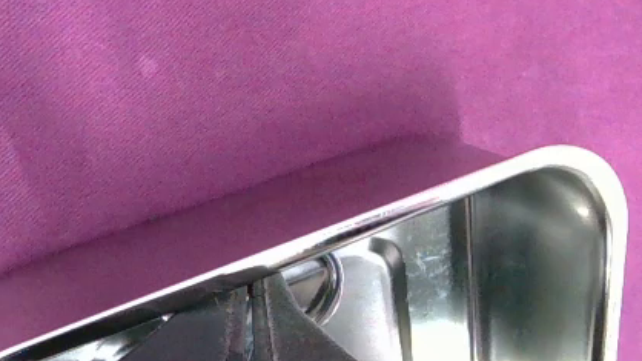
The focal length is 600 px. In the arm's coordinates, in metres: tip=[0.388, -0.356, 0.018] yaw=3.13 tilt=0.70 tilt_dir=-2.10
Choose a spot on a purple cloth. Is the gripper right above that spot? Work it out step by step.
Purple cloth: at (39, 34)
Going straight down, the gripper lands at: (245, 264)
Gap right in the picture ≈ -0.046 m
Gap up in the picture ≈ 0.055 m
Picture right, in the arm's axes = (cos(yaw), sin(yaw)) = (cos(3.13), sin(3.13)) = (-1.000, 0.012)
Picture up, in the arm's axes = (-sin(yaw), cos(yaw)) = (-0.012, -1.000)
Move = gap right × picture right + gap up × picture up = -0.046 × (-1.000, 0.012) + 0.055 × (-0.012, -1.000) = (0.045, -0.056) m
Goal = tip + move = (0.388, -0.356) + (0.045, -0.056) = (0.433, -0.412) m
Length of the move = √(0.045² + (-0.056)²) = 0.072 m
Lined up (within 0.02 m)? 0.072 ≥ 0.02, so no
